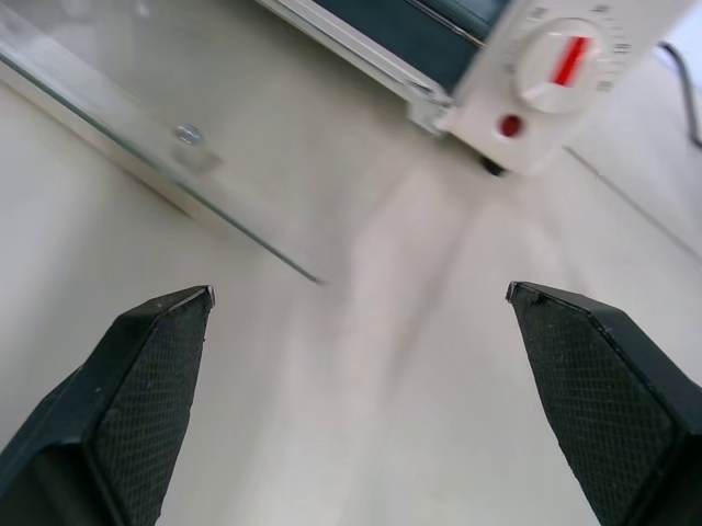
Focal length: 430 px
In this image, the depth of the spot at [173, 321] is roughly 8 centimeters.
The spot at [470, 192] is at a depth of 26 centimeters.
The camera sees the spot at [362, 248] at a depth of 22 centimeters.
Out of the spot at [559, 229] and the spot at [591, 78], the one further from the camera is the spot at [559, 229].
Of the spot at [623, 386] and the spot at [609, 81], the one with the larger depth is the spot at [609, 81].
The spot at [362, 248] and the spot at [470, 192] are 9 centimeters apart.
